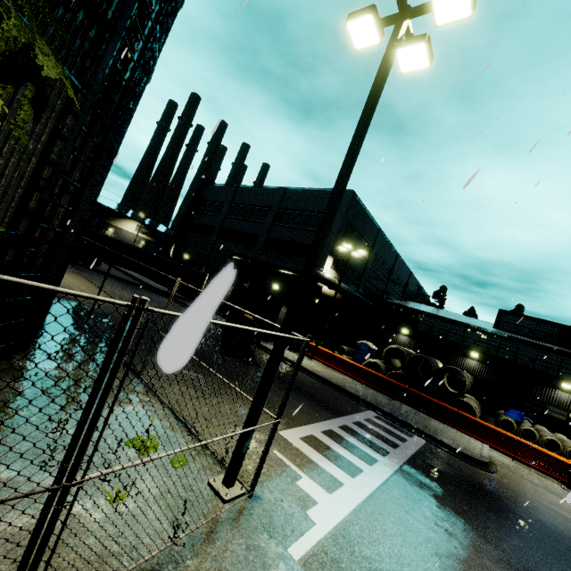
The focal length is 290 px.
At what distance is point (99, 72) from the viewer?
5.44 metres

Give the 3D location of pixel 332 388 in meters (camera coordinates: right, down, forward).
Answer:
(2.75, 6.05, 16.75)

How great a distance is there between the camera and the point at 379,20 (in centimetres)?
612

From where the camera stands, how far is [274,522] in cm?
491

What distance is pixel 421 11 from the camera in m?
5.60

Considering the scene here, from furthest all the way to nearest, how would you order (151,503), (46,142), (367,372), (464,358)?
(464,358) → (367,372) → (46,142) → (151,503)

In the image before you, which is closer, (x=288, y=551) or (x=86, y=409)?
(x=86, y=409)

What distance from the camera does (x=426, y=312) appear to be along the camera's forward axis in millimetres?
27984

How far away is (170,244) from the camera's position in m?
38.2

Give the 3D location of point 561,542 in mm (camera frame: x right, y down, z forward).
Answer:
(8229, 7644, 8508)

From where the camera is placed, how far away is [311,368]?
1912 centimetres

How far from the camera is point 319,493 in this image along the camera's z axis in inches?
251

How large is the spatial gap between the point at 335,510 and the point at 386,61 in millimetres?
9249

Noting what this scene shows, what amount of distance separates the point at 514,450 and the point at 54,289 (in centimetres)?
2161

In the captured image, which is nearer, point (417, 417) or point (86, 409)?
point (86, 409)

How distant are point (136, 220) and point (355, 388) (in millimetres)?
55074

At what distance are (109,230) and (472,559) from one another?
6249cm

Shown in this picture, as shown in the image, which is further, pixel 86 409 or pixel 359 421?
pixel 359 421

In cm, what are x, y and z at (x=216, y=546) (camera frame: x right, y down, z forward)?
(-98, 371, 405)

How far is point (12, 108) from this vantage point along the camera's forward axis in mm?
4473

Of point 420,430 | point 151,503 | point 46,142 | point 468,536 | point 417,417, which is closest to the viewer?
point 151,503

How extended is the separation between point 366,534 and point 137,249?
2990 centimetres

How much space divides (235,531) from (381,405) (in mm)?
13607
